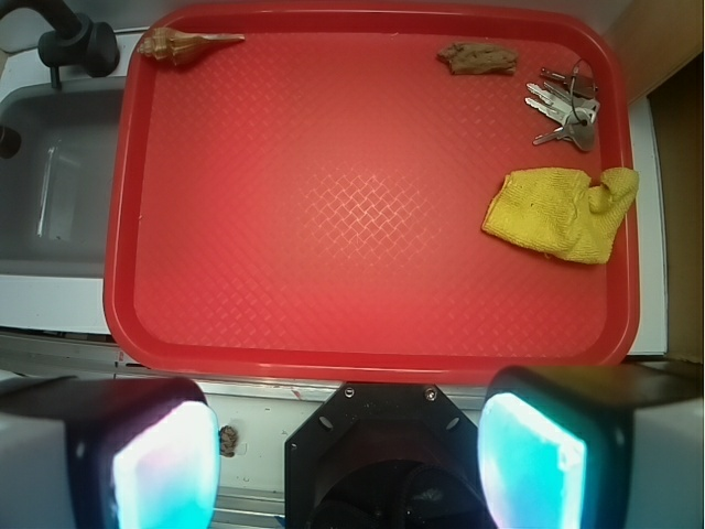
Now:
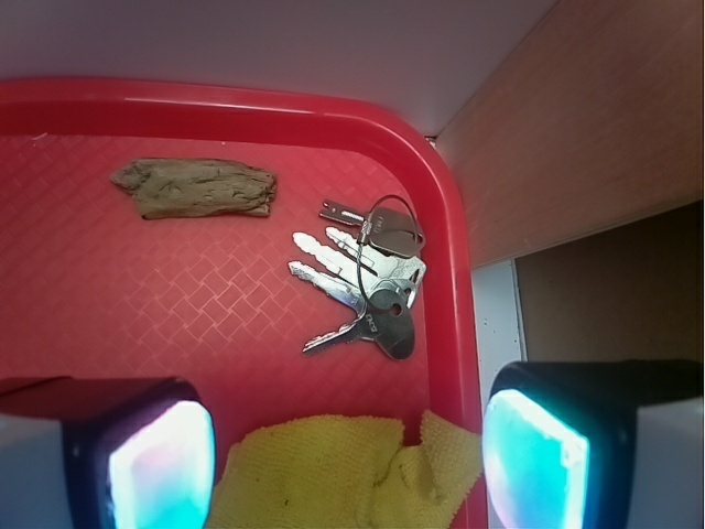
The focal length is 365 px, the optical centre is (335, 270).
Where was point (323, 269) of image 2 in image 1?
[543, 102]
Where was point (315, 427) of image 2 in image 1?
[546, 170]
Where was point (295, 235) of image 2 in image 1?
[528, 84]
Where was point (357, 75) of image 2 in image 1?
out of view
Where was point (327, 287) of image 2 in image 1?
[545, 111]
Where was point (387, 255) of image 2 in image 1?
[578, 96]
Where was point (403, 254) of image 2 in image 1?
[587, 96]
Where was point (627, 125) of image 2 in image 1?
out of view
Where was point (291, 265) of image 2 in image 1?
[526, 99]
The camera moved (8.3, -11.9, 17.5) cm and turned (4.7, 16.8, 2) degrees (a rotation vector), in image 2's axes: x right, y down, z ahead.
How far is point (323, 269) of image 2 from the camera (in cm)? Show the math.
Match in image 1: (543, 102)
Lens distortion: too large to triangulate
Estimated depth ≈ 16.8 cm
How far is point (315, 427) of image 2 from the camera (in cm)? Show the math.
Match in image 1: (546, 170)
Lens distortion: too large to triangulate
Estimated depth ≈ 14.1 cm
